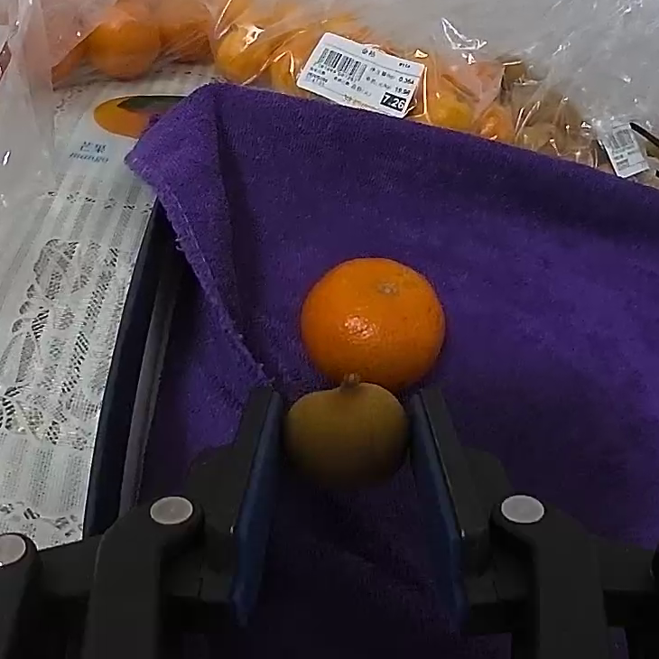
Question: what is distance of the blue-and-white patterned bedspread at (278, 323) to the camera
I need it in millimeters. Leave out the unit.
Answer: Not found

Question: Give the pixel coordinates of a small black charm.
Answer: Not in frame

